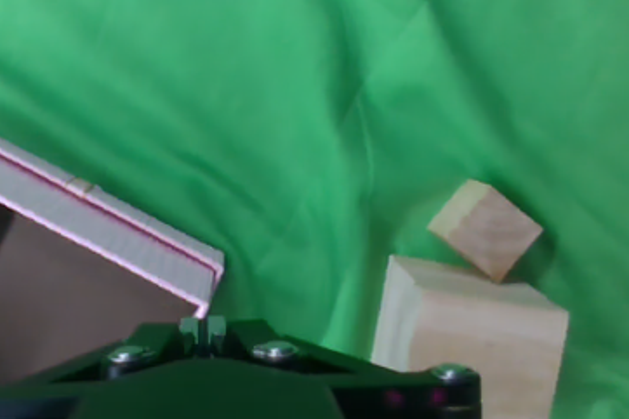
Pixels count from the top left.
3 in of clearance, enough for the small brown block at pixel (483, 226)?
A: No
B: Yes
B
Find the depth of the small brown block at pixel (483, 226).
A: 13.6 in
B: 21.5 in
A
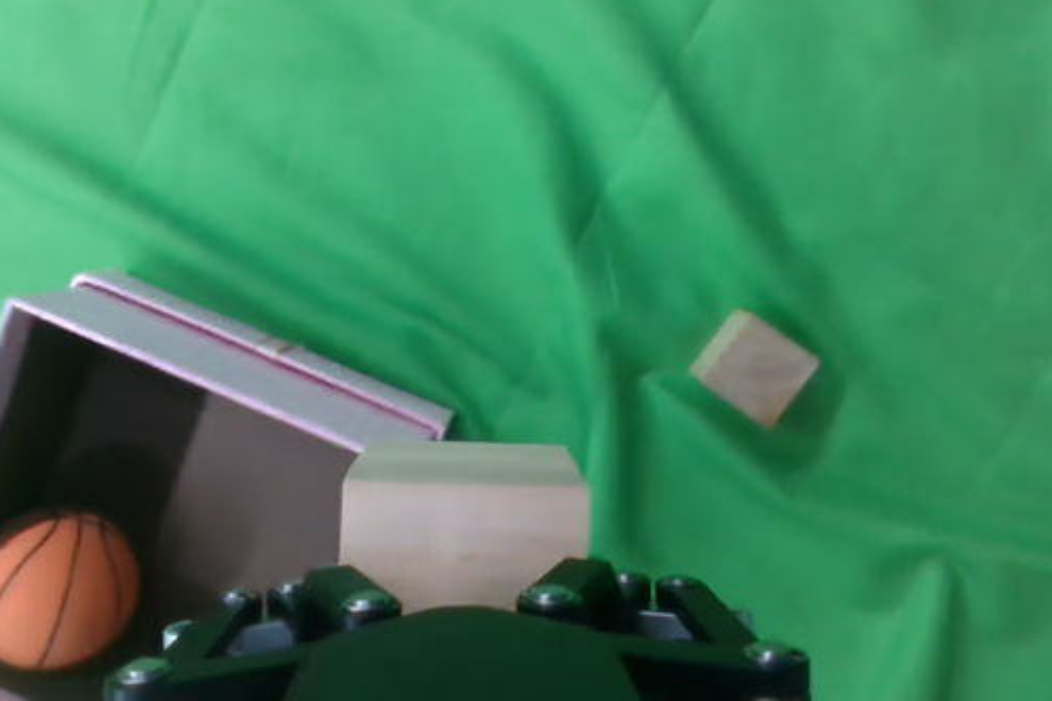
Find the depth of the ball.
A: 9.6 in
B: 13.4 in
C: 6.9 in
B
